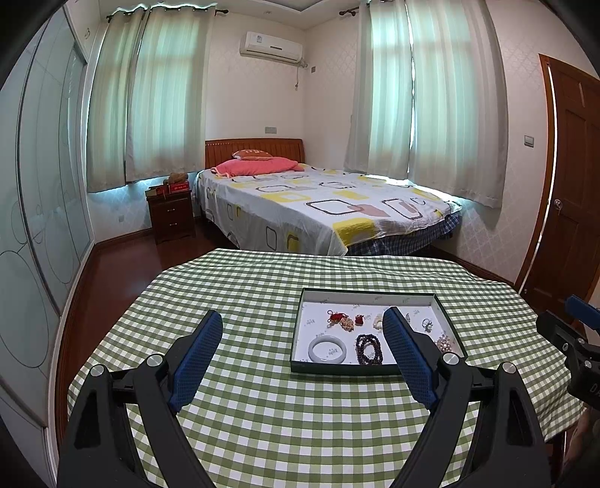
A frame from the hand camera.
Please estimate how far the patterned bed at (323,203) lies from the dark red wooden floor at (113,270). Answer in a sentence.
In the real scene, the patterned bed at (323,203) and the dark red wooden floor at (113,270) are separated by 1.77 meters, point to point.
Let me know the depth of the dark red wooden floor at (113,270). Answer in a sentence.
Seen from the camera, the dark red wooden floor at (113,270) lies at a depth of 1.44 meters.
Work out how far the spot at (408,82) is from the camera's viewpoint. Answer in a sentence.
The z-distance from the camera to the spot at (408,82) is 1.49 meters.
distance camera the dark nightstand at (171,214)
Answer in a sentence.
The dark nightstand at (171,214) appears at a camera distance of 1.94 meters.
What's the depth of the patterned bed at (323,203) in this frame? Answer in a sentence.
The patterned bed at (323,203) has a depth from the camera of 1.09 meters.
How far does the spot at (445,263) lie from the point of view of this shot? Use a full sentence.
The distance from the camera to the spot at (445,263) comes out to 0.74 meters.
